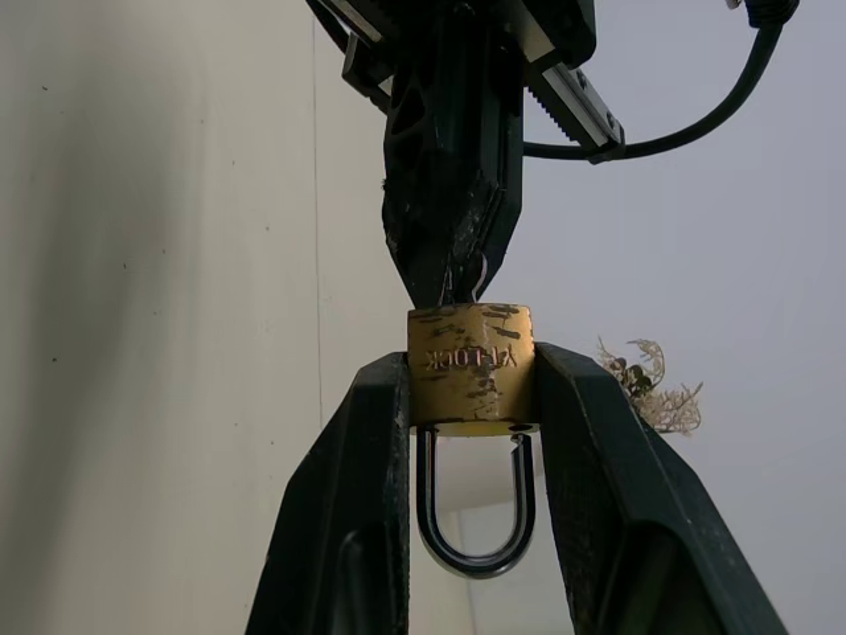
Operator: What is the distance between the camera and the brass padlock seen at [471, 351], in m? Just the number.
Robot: 0.094
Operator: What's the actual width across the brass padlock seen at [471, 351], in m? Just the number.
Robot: 0.022
